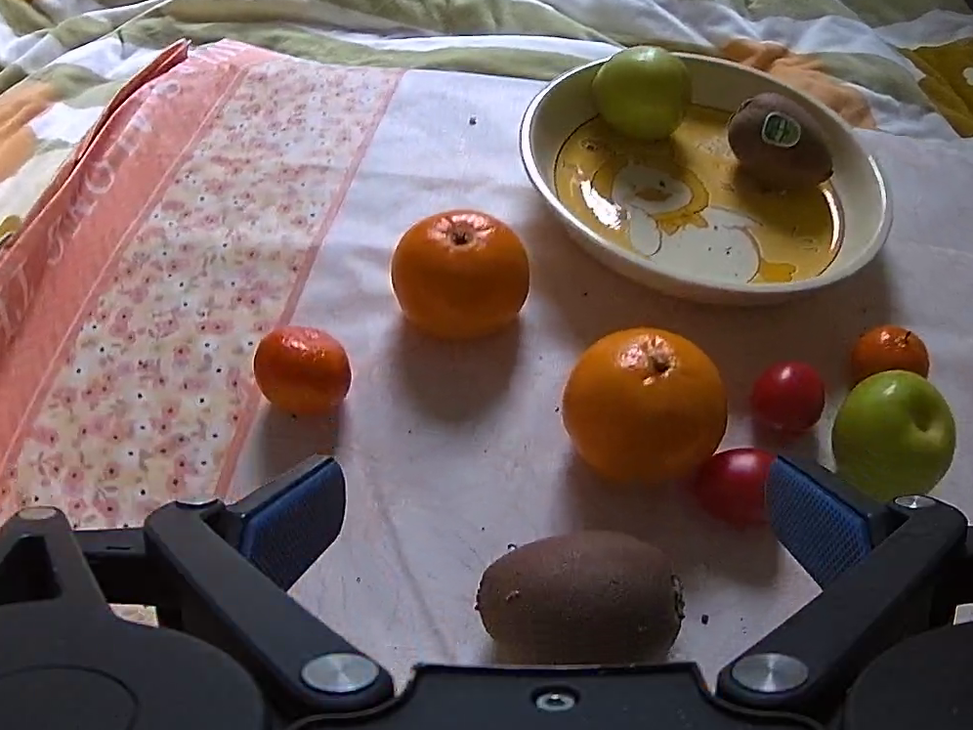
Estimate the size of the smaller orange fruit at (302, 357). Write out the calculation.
Physical size ~ 3.5 cm
Opposite edges: (302, 326), (302, 414)
Size in the image = 414 - 326 = 88 px
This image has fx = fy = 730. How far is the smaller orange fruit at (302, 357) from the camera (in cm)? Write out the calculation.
Distance from the camera = focal length * physical size / size in the image = 730 * 3.5 / 88 = 29.0 cm
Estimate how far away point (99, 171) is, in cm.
36.6
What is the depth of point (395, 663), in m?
0.222
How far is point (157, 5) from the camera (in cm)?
85.5
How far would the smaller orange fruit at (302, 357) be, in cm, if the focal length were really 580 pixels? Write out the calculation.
Distance from the camera = focal length * physical size / size in the image = 580 * 3.5 / 88 = 23.1 cm
